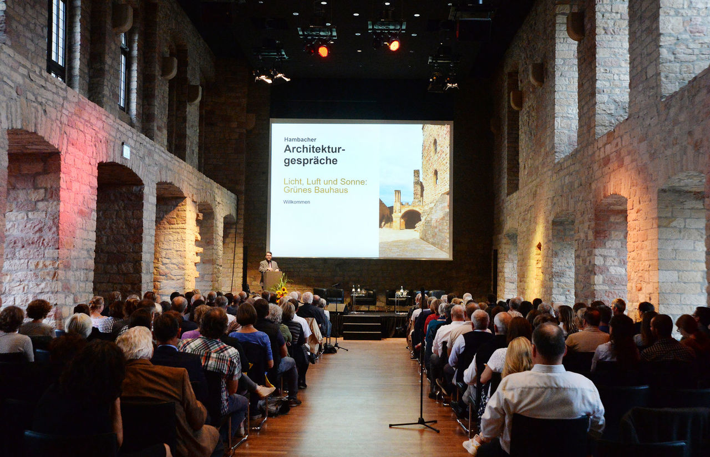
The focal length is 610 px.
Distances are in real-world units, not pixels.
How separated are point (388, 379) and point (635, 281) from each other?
3.39 meters

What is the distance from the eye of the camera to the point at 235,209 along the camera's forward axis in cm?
1592

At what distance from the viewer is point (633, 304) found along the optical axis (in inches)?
305

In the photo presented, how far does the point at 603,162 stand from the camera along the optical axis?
8.64m

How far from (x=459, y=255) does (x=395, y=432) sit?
11.7 metres

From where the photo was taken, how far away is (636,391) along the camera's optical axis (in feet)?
11.5

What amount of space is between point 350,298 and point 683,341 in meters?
12.1

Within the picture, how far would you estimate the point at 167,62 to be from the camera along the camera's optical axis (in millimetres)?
11445

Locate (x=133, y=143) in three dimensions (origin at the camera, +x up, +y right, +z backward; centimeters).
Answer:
(123, -320, -873)

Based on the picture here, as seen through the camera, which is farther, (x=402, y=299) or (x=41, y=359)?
(x=402, y=299)

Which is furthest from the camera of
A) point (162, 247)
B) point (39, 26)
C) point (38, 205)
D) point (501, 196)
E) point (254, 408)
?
point (501, 196)

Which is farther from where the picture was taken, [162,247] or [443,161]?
[443,161]

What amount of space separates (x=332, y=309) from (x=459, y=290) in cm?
488

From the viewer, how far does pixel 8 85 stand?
5.50 meters

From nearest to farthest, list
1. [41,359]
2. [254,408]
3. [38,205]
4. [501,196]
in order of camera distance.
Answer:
[41,359] < [254,408] < [38,205] < [501,196]

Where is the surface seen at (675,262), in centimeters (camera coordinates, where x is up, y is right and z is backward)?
(-39, 371, -702)

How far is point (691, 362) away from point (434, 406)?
2.84 m

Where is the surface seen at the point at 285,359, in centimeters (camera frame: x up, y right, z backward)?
(-129, -68, -596)

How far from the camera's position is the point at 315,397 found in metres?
6.57

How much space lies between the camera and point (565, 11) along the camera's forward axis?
422 inches

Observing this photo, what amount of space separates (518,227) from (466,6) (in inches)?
218

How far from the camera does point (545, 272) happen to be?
11070mm

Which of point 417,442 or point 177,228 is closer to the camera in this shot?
point 417,442
